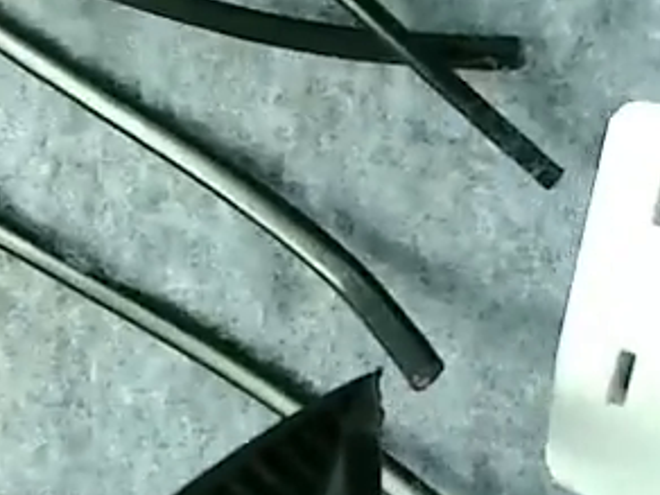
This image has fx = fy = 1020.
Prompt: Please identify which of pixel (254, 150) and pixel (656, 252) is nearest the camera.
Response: pixel (656, 252)

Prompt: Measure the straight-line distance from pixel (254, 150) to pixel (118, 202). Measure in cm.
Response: 2.6

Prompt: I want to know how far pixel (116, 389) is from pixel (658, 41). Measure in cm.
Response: 10.2

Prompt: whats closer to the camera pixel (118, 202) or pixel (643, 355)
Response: pixel (643, 355)

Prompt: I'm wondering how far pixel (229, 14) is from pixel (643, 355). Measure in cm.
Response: 6.7

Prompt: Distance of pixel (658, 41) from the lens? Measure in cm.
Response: 12.0

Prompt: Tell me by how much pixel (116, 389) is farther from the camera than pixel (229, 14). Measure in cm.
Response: 3.9

